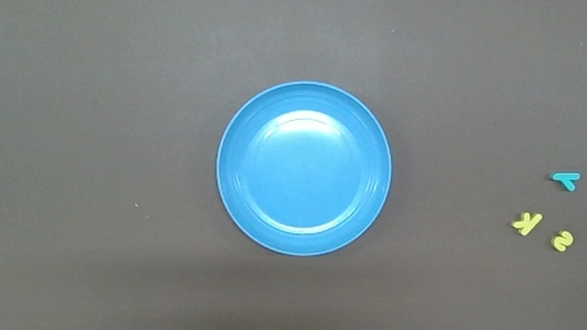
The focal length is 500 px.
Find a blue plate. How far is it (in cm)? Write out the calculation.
Location: (302, 159)
Edge pixels: (304, 82), (304, 255)
Apparent span = 255 - 82 = 173 px
Physical span ≈ 19.7 cm
Depth = focal length · physical span / apparent span = 500 · 19.7 / 173 = 56.9 cm
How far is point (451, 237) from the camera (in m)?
0.60
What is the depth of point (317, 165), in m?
0.58
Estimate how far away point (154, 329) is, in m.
0.59
